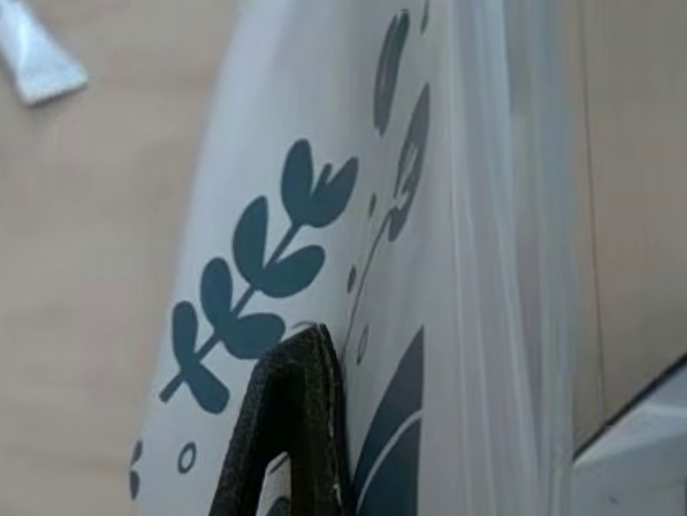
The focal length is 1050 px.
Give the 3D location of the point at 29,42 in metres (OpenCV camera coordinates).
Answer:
(-0.089, -0.060, 0.299)

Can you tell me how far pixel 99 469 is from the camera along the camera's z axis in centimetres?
24.4

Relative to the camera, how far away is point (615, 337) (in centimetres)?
107.4

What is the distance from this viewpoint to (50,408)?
25.3 centimetres

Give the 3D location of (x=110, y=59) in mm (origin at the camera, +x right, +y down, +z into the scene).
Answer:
(-66, -56, 301)

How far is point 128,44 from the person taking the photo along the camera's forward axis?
303mm

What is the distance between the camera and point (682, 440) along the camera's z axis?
76.0 centimetres

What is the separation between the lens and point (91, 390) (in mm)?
254

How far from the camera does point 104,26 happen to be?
0.307m

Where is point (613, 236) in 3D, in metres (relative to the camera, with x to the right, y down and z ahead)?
(0.275, -0.018, 1.125)

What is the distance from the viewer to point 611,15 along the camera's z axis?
125.4 centimetres

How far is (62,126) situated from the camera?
0.292 metres
